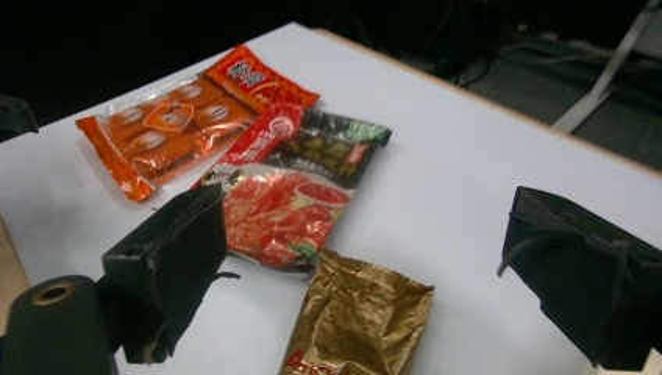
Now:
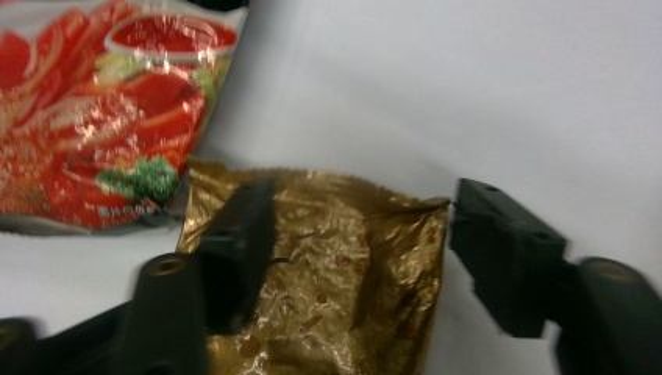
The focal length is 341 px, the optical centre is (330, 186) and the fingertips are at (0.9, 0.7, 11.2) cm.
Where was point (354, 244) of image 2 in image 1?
[389, 302]
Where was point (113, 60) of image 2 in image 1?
[298, 198]
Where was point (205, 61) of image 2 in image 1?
[336, 208]
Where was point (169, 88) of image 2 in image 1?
[320, 215]
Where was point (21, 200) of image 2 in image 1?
[248, 246]
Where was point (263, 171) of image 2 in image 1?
[353, 260]
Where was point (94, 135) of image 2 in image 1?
[287, 227]
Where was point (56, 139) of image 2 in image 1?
[271, 226]
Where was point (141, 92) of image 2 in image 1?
[308, 215]
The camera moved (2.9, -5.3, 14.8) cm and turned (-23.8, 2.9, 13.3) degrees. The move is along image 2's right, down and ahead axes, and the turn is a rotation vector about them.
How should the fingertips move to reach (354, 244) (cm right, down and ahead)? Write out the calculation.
Match in image 1: (389, 302)
Lens distortion: small
Corrected for the turn = (389, 302) rotated by (23.8, -2.9, -13.3) degrees = (377, 143)
Shift in y = 143 - 244 = -101 px
Pixels from centre = 143 - 186 = -43 px
Depth = (focal length * move down - pixels from centre * move ahead) / shift = (341 * (-5.3) - (-43) * 14.8) / (-101) = (-1807.3 - (-636.4)) / (-101) = -1170.9 / (-101) = 11.6 cm
Right of the camera = (x - centre x) * depth / focal length = (354 - 330) * 11.6 / 341 = 0.8 cm
Down from the camera = (y - centre y) * depth / focal length = (244 - 186) * 11.6 / 341 = 2.0 cm
From the fingertips = (right, down, depth) - fingertips = (0.8, 2.0, 11.6) - (0.9, 0.7, 11.2) = (-0.1, 1.3, 0.4) cm
Is that point where the fingertips would close? maybe
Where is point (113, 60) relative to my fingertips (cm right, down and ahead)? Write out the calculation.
Match in image 1: (298, 198)
Lens distortion: small
Corrected for the turn = (298, 198) rotated by (23.8, -2.9, -13.3) degrees = (264, 61)
Shift in x = 264 - 113 = 151 px
Pixels from centre = 264 - 330 = -66 px
Depth = (focal length * move right - pixels from centre * move ahead) / shift = (341 * 2.9 - (-66) * 14.8) / 151 = (988.9 - (-976.8)) / 151 = 1965.7 / 151 = 13.0 cm
Right of the camera ~ -8.4 cm
Down from the camera ~ -4.9 cm
From the fingertips = (right, down, depth) - fingertips = (-8.4, -4.9, 13.0) - (0.9, 0.7, 11.2) = (-9.3, -5.6, 1.8) cm
Is that point where the fingertips would close? no
